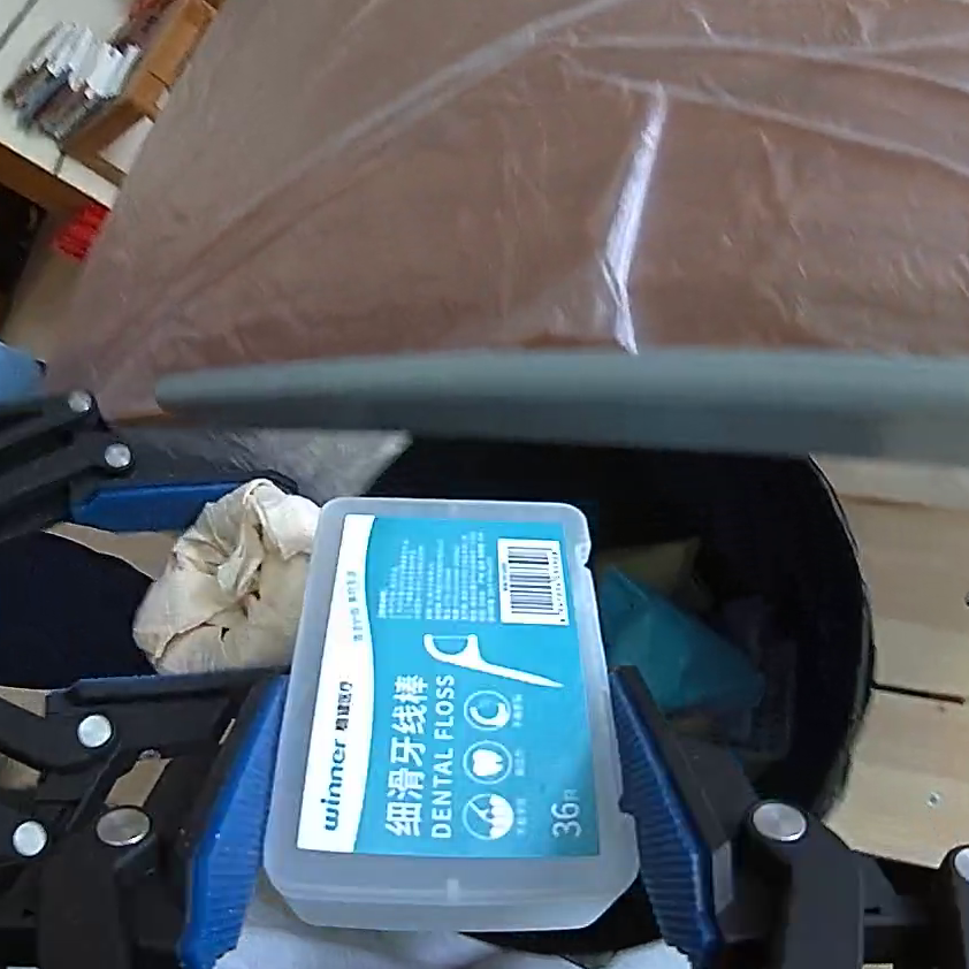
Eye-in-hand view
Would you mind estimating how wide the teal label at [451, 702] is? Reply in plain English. 0.044 m, roughly.
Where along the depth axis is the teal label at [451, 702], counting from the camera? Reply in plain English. I'd estimate 0.111 m.
